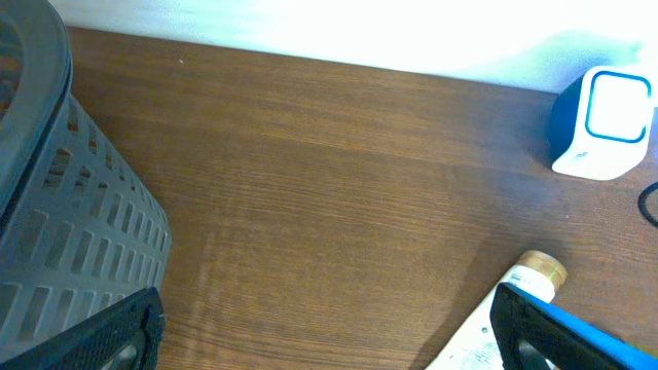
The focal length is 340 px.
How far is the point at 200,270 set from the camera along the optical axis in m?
0.399

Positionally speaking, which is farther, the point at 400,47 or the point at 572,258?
the point at 400,47

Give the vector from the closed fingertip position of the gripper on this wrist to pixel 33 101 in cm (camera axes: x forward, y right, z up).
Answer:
(5.3, -13.2, 7.2)

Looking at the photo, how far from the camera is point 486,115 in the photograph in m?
0.494

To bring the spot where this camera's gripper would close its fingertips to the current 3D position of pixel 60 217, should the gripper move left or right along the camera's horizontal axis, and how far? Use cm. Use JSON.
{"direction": "left", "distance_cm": 15.8}

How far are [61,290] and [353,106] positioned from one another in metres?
0.396

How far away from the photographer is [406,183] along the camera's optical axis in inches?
17.72

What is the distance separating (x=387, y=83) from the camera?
0.509 meters

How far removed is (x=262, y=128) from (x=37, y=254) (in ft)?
1.061

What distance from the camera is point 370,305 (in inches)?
15.41

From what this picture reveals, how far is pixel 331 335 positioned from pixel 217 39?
1.512 feet

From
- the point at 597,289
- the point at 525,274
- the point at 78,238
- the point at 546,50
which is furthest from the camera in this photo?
the point at 546,50

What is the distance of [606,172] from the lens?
0.440m

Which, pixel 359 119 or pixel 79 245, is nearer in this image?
pixel 79 245

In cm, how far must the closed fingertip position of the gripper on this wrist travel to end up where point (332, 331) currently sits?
31.4

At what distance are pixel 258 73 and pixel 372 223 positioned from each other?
285 mm

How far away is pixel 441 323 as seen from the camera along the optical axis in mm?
387

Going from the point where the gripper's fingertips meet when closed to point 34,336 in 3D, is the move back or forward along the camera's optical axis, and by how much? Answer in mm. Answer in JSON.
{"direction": "forward", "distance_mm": 86}

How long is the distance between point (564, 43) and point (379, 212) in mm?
329

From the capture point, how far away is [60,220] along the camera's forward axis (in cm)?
19.5

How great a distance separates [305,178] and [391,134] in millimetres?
139

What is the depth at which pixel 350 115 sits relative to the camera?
48.6 centimetres

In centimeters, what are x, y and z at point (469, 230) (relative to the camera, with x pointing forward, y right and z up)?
(42.9, 18.0, -5.7)

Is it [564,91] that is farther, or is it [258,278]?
[564,91]

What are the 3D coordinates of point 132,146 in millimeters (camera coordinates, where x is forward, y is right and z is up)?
(457, -272, 55)

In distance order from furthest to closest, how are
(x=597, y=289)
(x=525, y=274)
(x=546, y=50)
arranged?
1. (x=546, y=50)
2. (x=597, y=289)
3. (x=525, y=274)

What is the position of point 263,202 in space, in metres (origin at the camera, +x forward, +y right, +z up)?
(0.433, -0.085, -0.022)
